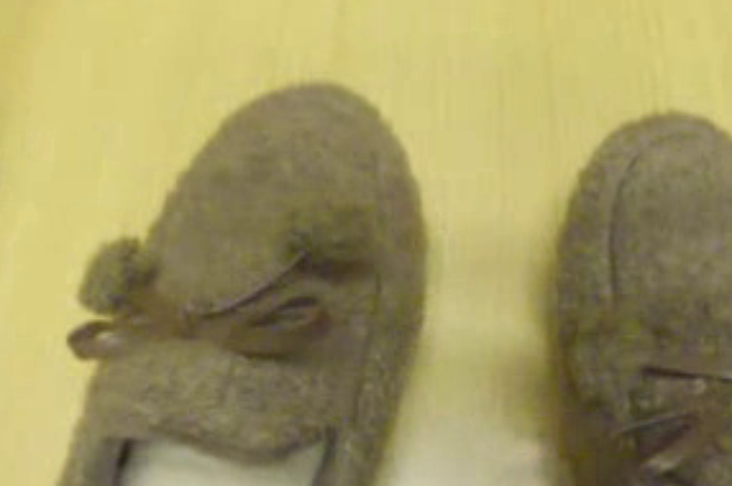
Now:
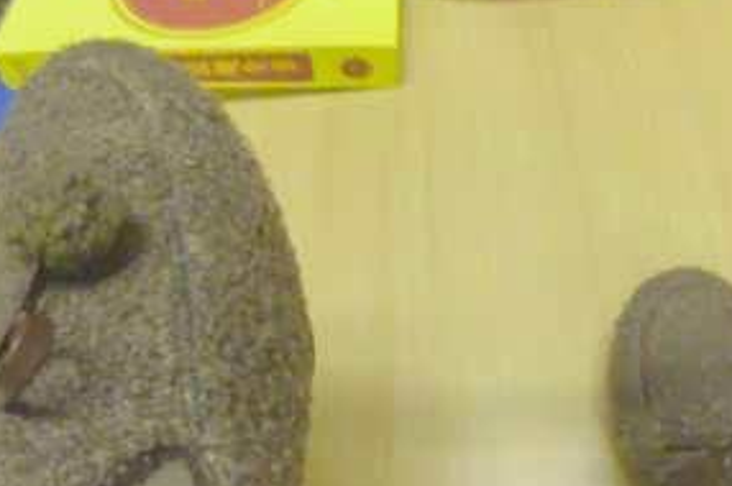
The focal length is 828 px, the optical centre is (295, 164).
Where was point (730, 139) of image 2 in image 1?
out of view
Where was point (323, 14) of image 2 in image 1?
out of view
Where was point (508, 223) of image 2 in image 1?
[439, 42]
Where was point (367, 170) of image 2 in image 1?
out of view
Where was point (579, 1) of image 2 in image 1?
out of view
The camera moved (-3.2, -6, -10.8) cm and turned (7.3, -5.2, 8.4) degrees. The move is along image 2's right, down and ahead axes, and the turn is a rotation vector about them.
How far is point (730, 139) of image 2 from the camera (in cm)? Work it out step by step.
In image 1: out of view, so can't triangulate
Estimated depth ≈ 42.0 cm
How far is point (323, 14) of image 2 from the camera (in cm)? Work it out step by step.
In image 1: out of view, so can't triangulate
Estimated depth ≈ 50.4 cm
